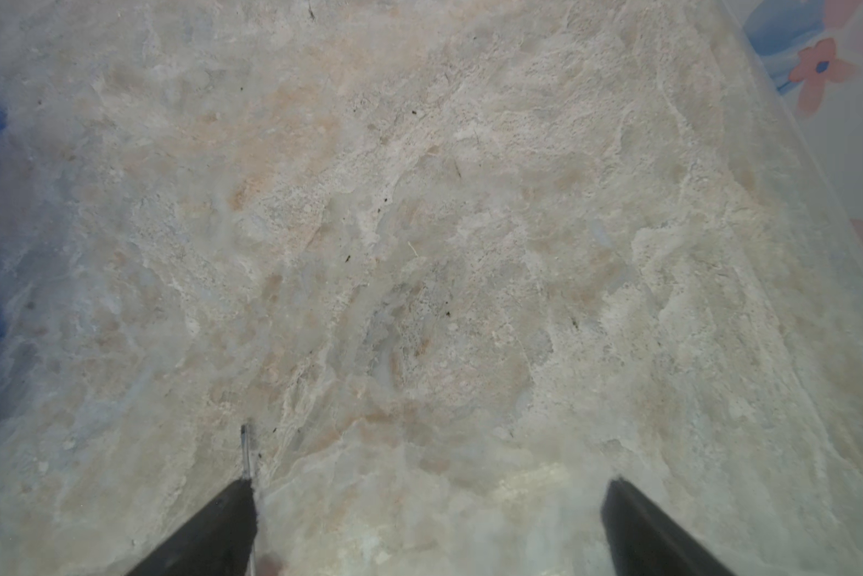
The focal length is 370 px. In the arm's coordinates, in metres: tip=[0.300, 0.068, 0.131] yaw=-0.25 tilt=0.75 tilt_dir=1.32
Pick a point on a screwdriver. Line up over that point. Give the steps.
Screwdriver: at (245, 448)
Spot straight below the gripper: (432, 446)
Error right in the image ≈ -0.104 m
Error up in the image ≈ 0.000 m
Image right, in the arm's axes = (cos(yaw), sin(yaw)) = (cos(-0.25), sin(-0.25)) = (0.969, -0.247)
Image up, in the arm's axes = (-sin(yaw), cos(yaw)) = (0.247, 0.969)
Move = error right × image right + error up × image up = -0.104 × (0.969, -0.247) + 0.000 × (0.247, 0.969) = (-0.101, 0.026) m
Goal = tip + move = (0.300, 0.068) + (-0.101, 0.026) = (0.199, 0.094) m
Length of the move = √((-0.101)² + 0.026²) = 0.104 m
Lined up already (within 0.02 m)? 0.104 ≥ 0.02, so no
